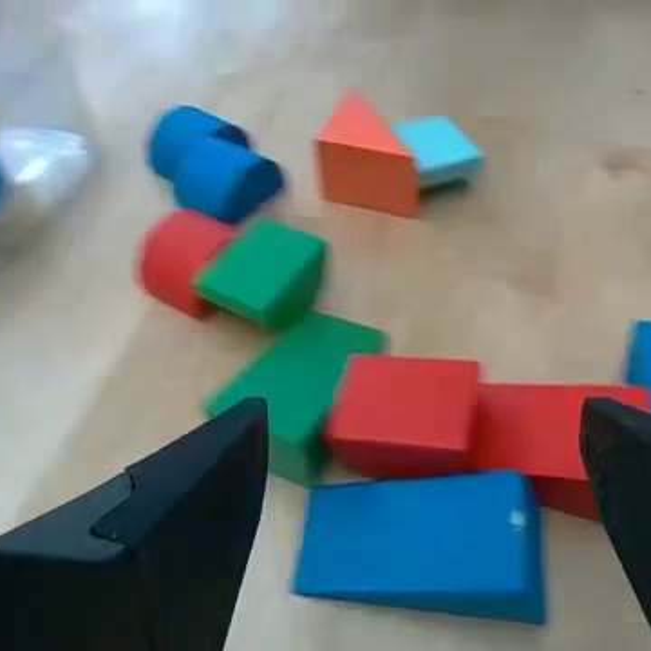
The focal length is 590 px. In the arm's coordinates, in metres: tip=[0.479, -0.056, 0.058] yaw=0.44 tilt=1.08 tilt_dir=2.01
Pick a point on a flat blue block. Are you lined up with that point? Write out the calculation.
Flat blue block: pixel (425, 545)
Spot straight below the gripper: (407, 529)
Gap right in the image ≈ 0.005 m
Gap up in the image ≈ -0.004 m
Image right, in the arm's axes = (cos(yaw), sin(yaw)) = (cos(0.44), sin(0.44)) = (0.905, 0.426)
Image up, in the arm's axes = (-sin(yaw), cos(yaw)) = (-0.426, 0.905)
Move = gap right * image right + gap up * image up = 0.005 * (0.905, 0.426) + (-0.004) * (-0.426, 0.905) = (0.006, -0.001) m
New position = tip + move = (0.479, -0.056) + (0.006, -0.001) = (0.485, -0.057) m
Distance to move = sqrt(0.006^2 + (-0.001)^2) = 0.006 m
Lined up (within 0.02 m)? 0.006 < 0.02, so yes
